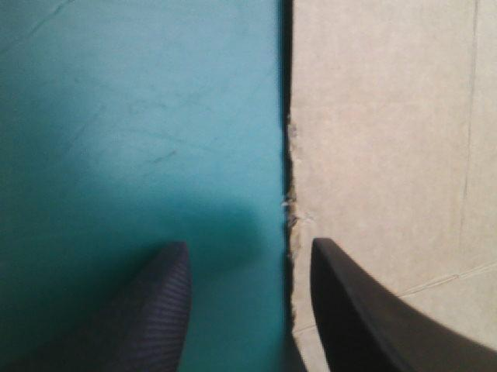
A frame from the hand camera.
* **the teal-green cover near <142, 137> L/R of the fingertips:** Left.
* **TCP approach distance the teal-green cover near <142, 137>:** 0.008 m.
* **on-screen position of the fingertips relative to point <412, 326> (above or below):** Above.
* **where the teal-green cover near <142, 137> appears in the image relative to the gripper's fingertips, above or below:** Above.
